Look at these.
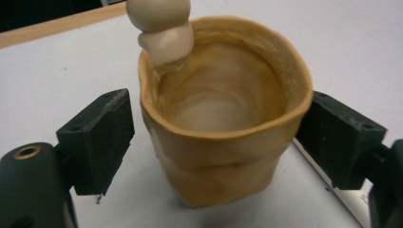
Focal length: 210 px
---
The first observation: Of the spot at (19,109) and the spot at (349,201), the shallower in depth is the spot at (349,201).
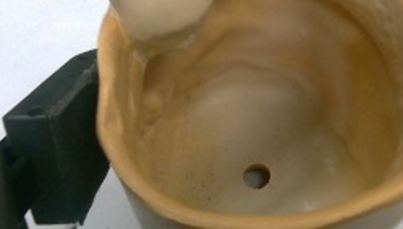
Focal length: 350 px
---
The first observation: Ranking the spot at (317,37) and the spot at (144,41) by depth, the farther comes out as the spot at (317,37).
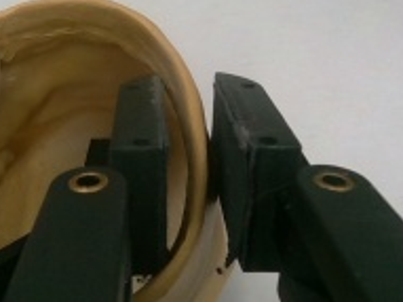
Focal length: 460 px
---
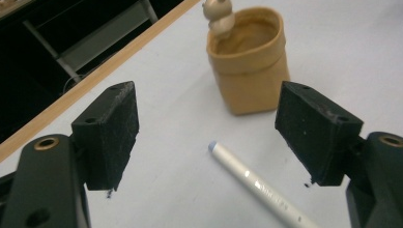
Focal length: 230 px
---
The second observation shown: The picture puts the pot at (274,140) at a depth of 0.118 m.
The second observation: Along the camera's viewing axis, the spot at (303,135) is 0.116 m out.
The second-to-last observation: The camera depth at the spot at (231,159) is 0.092 m.
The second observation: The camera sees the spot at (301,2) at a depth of 0.094 m.
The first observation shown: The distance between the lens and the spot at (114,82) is 0.199 m.
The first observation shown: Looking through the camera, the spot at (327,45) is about 0.227 m away.
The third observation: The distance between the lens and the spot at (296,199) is 0.078 m.
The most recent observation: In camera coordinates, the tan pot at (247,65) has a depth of 0.180 m.
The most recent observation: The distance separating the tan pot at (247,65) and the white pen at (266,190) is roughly 0.097 m.
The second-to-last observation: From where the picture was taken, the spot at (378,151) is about 0.179 m away.
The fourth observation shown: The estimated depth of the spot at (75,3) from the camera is 1.390 m.
